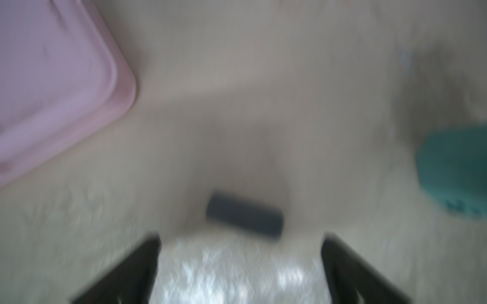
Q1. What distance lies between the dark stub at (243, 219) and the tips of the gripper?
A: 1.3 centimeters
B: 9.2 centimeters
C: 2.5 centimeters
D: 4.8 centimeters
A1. C: 2.5 centimeters

